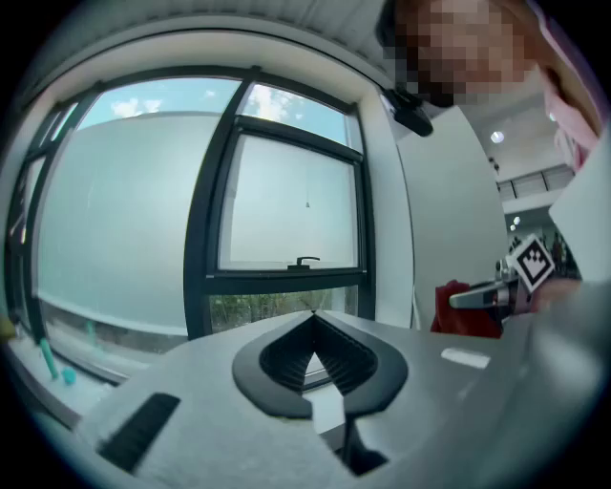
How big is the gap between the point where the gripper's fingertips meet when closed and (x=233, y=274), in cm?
58.1

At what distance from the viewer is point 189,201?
0.56 m

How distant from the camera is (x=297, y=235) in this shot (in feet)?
2.62

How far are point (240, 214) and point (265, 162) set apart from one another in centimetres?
34.4

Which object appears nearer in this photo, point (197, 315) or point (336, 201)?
point (197, 315)

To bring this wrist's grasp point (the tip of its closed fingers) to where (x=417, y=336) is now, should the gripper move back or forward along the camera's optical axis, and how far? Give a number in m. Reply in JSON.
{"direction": "back", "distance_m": 0.050}

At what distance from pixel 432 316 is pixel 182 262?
3.851 feet

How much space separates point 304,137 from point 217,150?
500 millimetres

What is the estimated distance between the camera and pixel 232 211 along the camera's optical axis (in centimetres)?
67.0

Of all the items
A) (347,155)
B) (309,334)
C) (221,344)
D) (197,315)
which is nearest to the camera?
(221,344)

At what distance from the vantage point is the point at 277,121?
755 millimetres

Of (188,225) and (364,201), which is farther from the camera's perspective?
(364,201)

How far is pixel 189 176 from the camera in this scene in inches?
21.99

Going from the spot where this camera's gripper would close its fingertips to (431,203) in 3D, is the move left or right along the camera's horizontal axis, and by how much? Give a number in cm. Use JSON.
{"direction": "right", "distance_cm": 57.6}

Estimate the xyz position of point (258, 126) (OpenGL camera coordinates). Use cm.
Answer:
(-28.2, 64.5, -65.0)

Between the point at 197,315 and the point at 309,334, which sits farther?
the point at 197,315

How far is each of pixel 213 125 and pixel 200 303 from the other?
94.1cm

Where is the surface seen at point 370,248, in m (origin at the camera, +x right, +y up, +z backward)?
(0.389, -0.040, -0.869)

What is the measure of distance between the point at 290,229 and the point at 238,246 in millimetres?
290

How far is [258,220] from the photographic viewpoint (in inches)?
28.32

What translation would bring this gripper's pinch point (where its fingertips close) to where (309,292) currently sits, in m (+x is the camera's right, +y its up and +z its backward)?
(-0.004, -0.242, -0.710)

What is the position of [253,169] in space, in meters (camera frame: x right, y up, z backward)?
(-0.311, 0.408, -0.727)

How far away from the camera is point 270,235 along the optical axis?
29.13 inches

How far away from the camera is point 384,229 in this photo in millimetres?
828

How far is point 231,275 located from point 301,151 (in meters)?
0.84

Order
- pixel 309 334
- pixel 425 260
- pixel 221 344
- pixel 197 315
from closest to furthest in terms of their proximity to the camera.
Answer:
pixel 221 344 → pixel 309 334 → pixel 197 315 → pixel 425 260

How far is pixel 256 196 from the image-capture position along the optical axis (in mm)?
725
